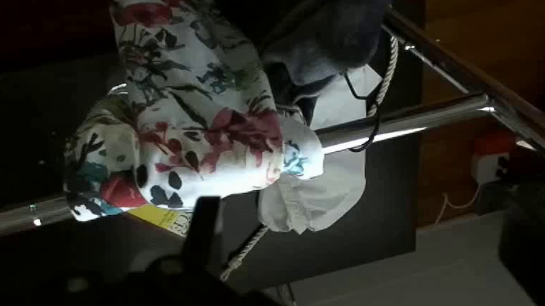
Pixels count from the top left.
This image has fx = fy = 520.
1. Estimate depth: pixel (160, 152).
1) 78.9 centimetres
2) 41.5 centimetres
2)
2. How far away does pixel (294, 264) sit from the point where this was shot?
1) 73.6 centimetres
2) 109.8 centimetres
2)
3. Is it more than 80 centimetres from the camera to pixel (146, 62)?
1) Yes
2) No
2)
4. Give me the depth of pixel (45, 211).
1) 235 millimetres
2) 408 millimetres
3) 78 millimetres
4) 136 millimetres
2)
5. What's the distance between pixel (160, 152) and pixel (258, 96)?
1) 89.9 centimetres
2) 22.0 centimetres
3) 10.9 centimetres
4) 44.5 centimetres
3)
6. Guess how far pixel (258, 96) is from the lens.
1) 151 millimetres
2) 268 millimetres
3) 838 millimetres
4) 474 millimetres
4)
